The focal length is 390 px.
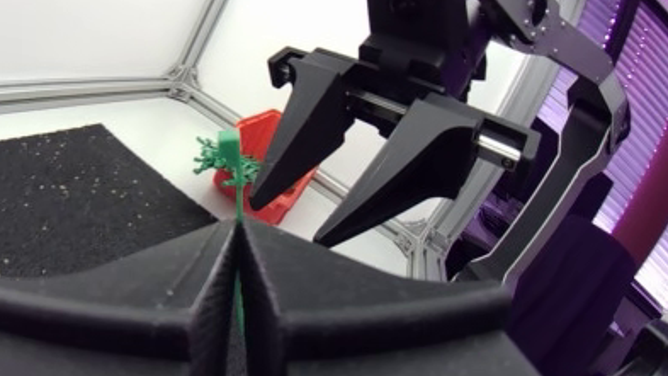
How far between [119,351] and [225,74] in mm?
931

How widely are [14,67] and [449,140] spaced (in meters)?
0.618

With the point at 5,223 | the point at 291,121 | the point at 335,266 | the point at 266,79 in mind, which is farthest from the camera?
the point at 266,79

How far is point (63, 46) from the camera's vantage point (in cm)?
50.2

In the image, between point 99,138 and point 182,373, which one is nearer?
point 182,373

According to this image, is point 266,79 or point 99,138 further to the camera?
point 266,79

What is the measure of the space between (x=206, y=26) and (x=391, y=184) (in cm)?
83.7

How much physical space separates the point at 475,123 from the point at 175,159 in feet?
1.877

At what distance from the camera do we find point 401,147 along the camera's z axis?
0.526 feet

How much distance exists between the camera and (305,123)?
0.573ft

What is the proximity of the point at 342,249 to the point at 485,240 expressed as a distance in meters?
0.850

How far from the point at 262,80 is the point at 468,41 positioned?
28.67 inches

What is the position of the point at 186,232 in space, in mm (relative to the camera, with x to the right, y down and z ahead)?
(-187, 61, 471)

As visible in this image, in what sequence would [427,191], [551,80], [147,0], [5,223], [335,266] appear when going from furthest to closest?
[551,80], [147,0], [5,223], [427,191], [335,266]

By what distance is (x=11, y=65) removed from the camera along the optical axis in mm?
415

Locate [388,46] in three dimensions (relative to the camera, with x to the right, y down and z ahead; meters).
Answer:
(0.030, -0.070, 0.187)

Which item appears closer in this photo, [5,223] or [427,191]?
[427,191]

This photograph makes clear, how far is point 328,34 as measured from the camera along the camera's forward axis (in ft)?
2.675

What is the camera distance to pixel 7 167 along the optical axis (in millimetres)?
334

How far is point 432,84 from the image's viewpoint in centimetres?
18.3

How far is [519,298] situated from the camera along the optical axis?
38.85 inches

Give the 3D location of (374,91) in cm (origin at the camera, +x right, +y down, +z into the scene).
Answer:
(2.3, -5.1, 20.1)

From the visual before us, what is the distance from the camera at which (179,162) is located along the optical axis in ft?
2.056
